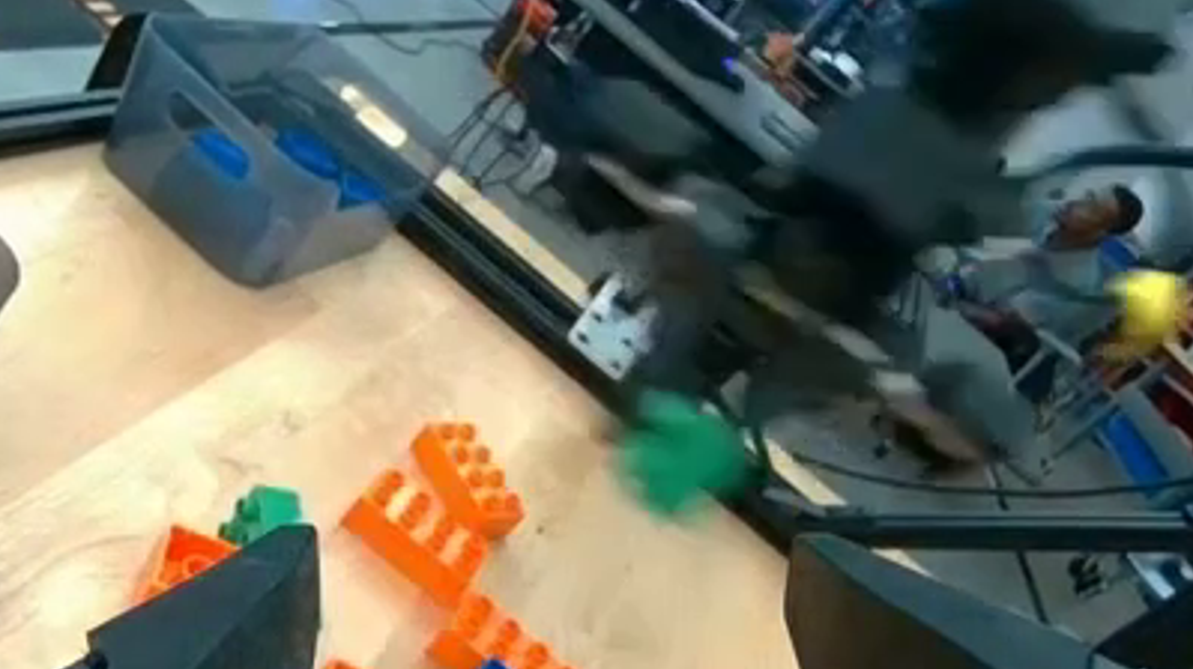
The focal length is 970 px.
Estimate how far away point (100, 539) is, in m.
0.361
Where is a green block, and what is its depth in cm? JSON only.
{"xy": [689, 452], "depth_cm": 32.3}
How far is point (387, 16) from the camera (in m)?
4.164
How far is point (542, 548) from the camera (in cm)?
53.1
